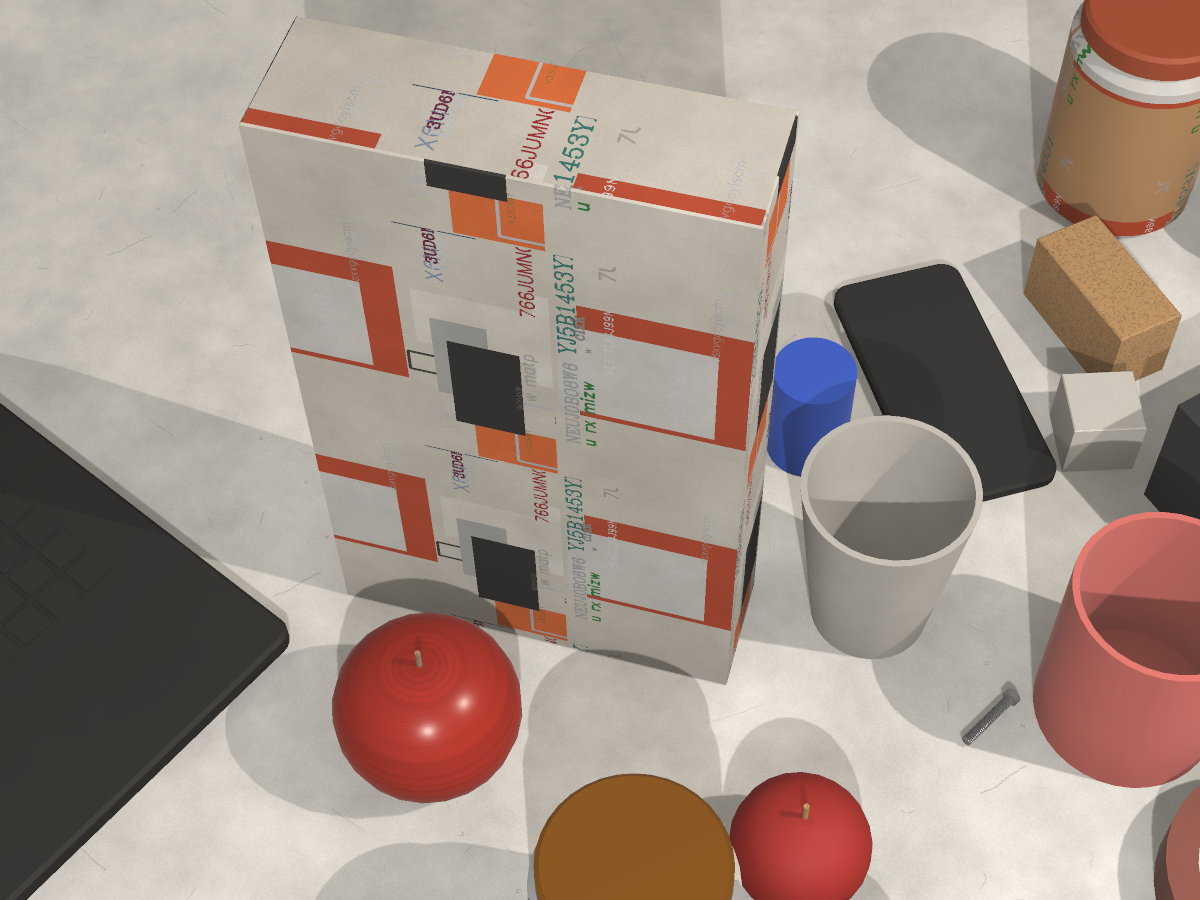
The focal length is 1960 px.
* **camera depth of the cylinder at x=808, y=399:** 932 millimetres
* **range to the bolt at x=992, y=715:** 896 millimetres
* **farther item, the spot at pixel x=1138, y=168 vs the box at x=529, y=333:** The spot at pixel x=1138, y=168
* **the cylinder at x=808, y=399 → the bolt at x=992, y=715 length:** 170 millimetres
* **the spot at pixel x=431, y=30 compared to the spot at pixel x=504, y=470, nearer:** The spot at pixel x=504, y=470
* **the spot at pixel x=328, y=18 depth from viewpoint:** 1176 millimetres
